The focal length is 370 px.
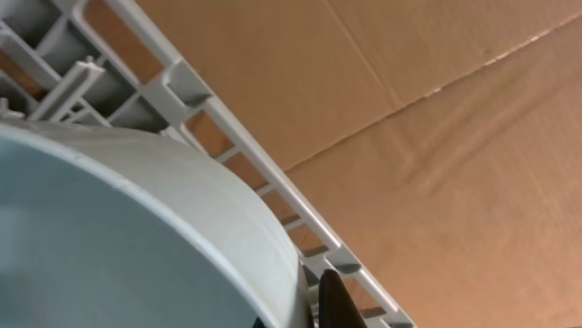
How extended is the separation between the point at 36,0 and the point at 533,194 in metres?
0.463

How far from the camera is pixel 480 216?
405mm

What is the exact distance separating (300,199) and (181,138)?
0.100 metres

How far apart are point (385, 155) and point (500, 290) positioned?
0.257 meters

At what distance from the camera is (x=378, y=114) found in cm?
37.0

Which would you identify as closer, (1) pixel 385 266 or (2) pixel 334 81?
(2) pixel 334 81

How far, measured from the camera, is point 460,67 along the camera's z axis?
0.323 m

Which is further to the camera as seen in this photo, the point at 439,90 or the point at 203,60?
the point at 203,60

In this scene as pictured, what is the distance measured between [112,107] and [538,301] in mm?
539

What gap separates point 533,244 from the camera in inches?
16.01

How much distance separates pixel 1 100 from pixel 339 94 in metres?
0.269

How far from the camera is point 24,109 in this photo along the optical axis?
9.79 inches

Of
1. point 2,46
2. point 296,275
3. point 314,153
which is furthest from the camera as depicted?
point 314,153

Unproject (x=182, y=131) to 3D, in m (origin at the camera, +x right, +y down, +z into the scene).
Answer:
(-0.079, -0.023, 0.272)

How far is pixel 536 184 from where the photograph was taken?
36.4 centimetres

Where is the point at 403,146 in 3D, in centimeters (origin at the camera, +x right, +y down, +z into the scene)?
(12.1, -1.8, 38.2)

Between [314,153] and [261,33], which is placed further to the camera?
[314,153]

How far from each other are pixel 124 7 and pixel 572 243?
490 mm

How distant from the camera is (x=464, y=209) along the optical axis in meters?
0.405

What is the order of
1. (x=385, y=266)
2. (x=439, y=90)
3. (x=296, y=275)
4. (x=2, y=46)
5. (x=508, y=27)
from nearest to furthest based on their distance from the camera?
1. (x=296, y=275)
2. (x=2, y=46)
3. (x=508, y=27)
4. (x=439, y=90)
5. (x=385, y=266)

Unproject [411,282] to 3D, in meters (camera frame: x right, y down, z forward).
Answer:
(0.169, 0.166, 0.497)

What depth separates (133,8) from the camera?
232 millimetres

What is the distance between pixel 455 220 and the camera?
1.371ft
